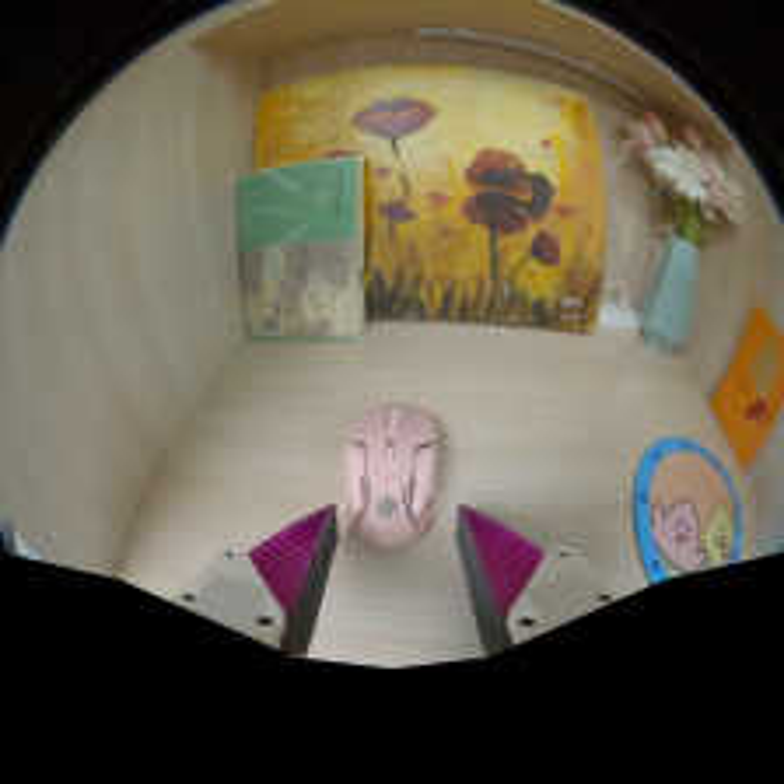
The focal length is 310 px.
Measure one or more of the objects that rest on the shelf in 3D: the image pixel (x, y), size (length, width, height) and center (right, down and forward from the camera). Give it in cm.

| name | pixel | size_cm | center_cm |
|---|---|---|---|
| pink computer mouse | [393, 449] | [10.3, 6.1, 4.0] | [0.1, 5.8, 21.0] |

